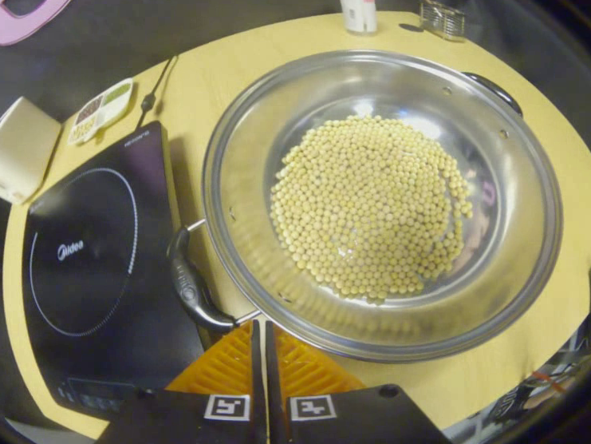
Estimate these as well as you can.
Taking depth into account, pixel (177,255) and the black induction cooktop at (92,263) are 99 mm apart.
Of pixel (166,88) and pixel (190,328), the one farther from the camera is pixel (166,88).
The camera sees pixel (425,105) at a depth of 220 mm.
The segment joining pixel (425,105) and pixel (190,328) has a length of 317 mm.
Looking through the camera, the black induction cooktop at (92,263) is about 178 mm away.
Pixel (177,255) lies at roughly 173 mm from the camera.
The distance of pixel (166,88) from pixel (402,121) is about 396 mm.
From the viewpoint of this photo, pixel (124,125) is 336 mm away.
